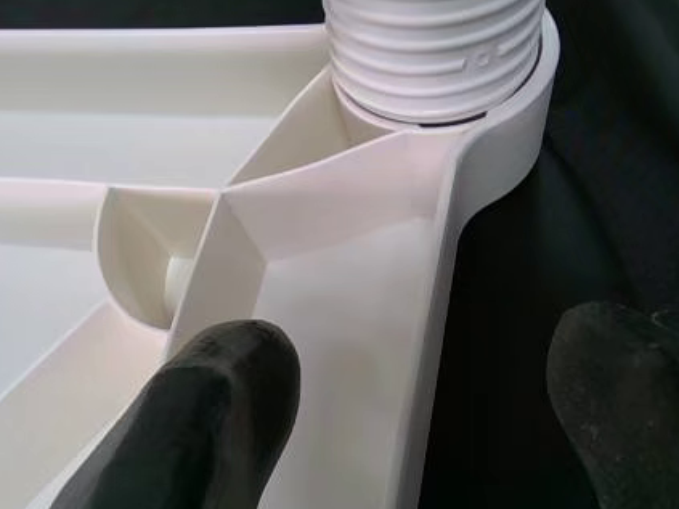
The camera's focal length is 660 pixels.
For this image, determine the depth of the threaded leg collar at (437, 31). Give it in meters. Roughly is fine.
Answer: 0.14 m.
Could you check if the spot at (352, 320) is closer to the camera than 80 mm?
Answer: No.
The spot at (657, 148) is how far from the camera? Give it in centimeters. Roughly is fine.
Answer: 18 cm.
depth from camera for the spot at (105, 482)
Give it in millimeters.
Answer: 60 mm.
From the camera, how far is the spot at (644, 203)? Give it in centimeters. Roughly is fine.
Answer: 17 cm.
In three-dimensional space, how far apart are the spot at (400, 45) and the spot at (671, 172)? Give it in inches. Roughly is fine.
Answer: 3 in.
